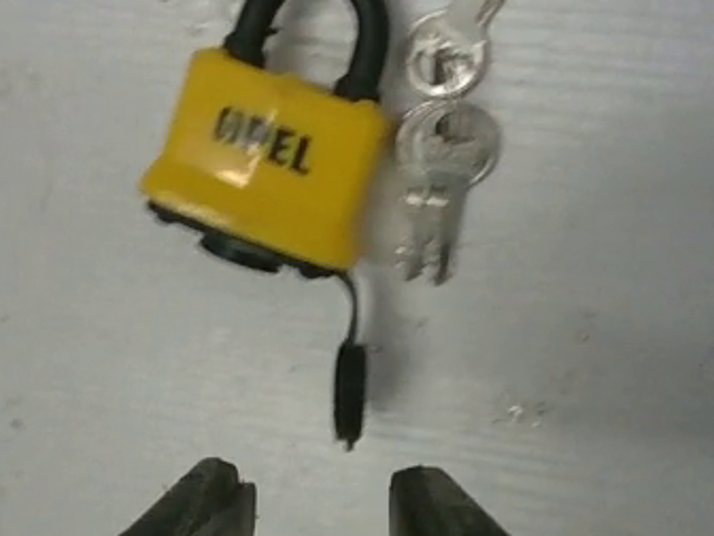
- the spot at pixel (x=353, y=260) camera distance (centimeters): 20
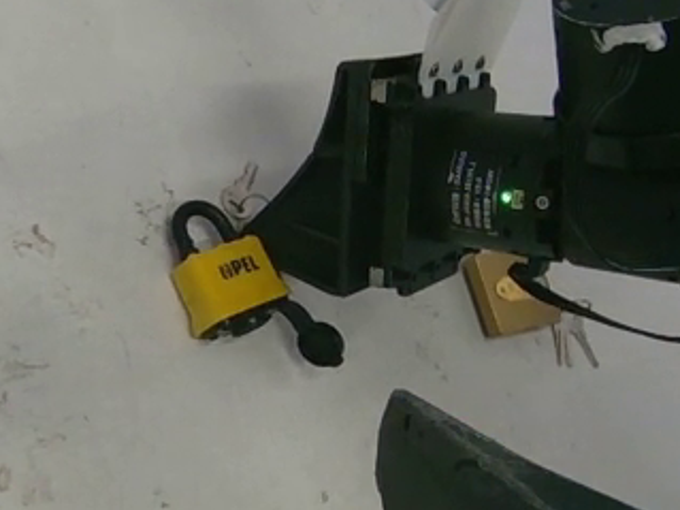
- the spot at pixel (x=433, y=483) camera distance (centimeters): 12
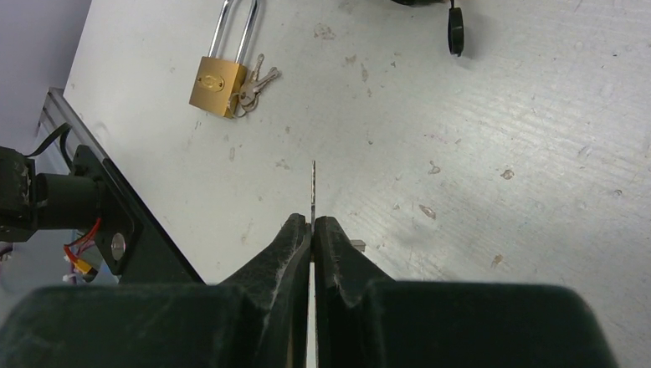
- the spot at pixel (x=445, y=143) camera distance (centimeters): 20
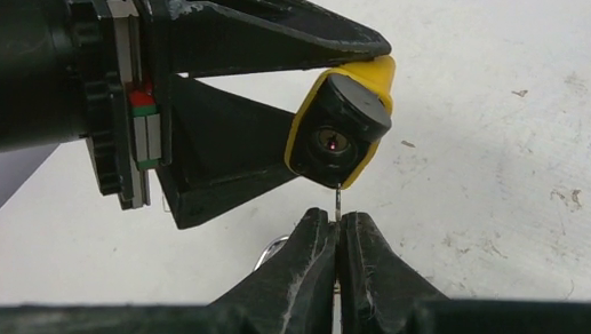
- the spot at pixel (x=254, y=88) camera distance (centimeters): 50
